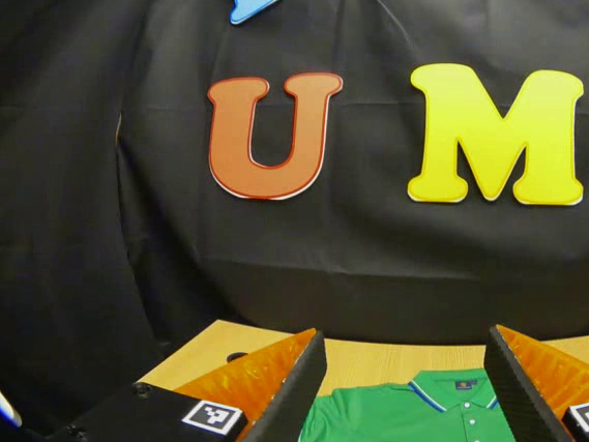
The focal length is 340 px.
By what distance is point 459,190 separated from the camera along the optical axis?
52.6cm

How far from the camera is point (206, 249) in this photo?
738mm

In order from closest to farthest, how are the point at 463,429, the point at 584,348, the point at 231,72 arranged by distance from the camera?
the point at 463,429 < the point at 584,348 < the point at 231,72

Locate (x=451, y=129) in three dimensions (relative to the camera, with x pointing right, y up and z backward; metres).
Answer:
(0.270, 0.185, -0.514)

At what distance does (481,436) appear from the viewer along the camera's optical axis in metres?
0.299

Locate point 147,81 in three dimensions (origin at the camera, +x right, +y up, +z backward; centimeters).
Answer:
(-40.2, 36.7, -70.9)

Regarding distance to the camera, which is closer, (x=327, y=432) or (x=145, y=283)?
(x=327, y=432)

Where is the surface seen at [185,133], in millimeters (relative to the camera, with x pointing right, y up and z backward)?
(-266, 218, -723)

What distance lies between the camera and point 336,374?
1.739 ft

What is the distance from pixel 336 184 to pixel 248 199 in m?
0.190

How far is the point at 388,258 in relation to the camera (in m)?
0.592

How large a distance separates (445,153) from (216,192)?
47.6 centimetres

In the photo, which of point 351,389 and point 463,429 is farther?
point 351,389

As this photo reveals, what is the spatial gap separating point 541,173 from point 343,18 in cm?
55.2

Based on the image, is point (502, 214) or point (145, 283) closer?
point (502, 214)

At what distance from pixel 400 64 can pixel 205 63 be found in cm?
47.3

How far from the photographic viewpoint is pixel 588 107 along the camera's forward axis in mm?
395

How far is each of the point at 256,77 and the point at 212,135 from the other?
0.564ft

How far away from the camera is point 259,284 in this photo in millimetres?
703

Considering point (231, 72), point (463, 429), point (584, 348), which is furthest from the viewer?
point (231, 72)

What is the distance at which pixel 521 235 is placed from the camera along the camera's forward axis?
0.486 m

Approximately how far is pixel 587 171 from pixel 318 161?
52.0cm

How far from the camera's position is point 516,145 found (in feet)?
1.531
